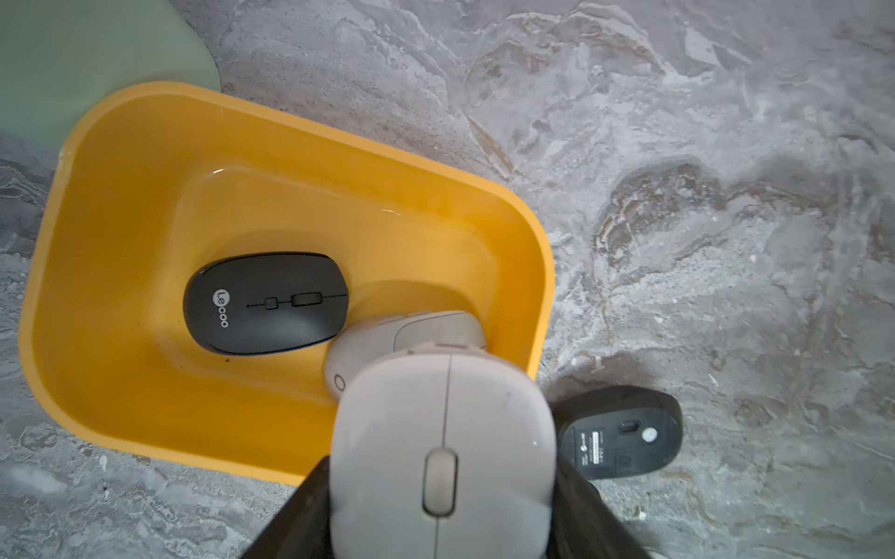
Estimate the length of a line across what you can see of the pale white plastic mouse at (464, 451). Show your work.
Actual size ≈ 5.4 cm
Edges: (331, 451), (555, 451)
Size in the image = 555 − 331 = 224 px
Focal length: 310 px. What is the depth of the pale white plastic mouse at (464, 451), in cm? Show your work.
Depth = focal length × actual size / size in the image = 310 × 5.4 / 224 = 7.5 cm
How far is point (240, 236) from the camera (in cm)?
20.9
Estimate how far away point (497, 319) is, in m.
0.221
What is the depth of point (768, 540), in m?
0.265
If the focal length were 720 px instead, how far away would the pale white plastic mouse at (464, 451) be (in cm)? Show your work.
Depth = focal length × actual size / size in the image = 720 × 5.4 / 224 = 17.4 cm
